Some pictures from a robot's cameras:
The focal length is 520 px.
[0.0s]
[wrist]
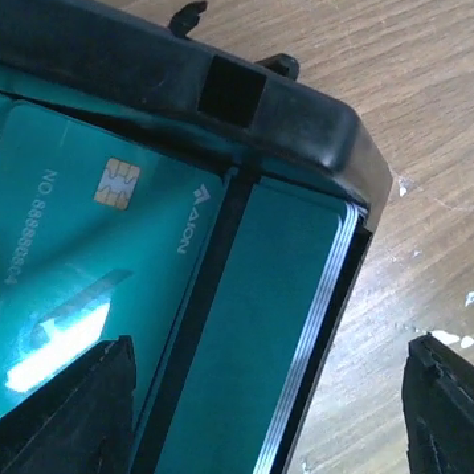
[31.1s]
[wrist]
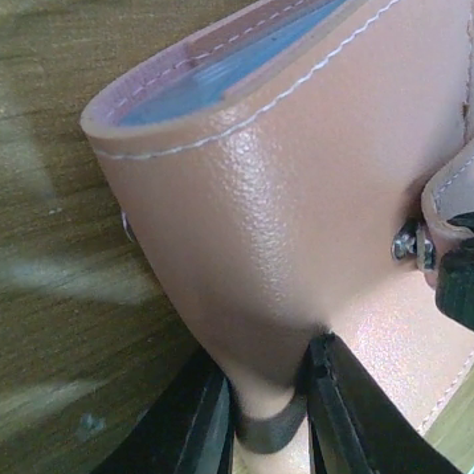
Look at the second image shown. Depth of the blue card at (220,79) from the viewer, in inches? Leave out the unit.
2.6
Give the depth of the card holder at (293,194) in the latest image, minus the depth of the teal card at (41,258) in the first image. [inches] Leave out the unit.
-1.9
